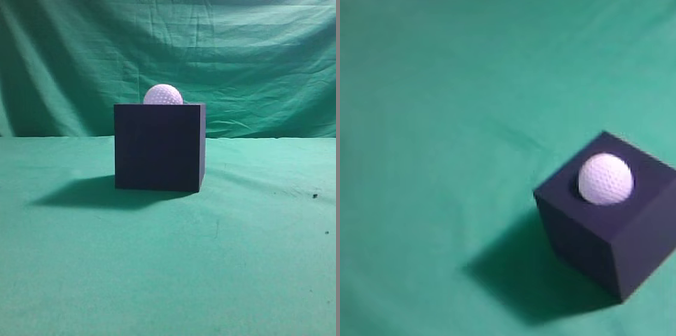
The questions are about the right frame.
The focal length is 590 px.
is the ball at 605,178 thinner than 6 cm across
Answer:
yes
Planning a pinch grasp: is the cube at 625,229 narrower than the 4.6 cm finger gap?
Answer:
no
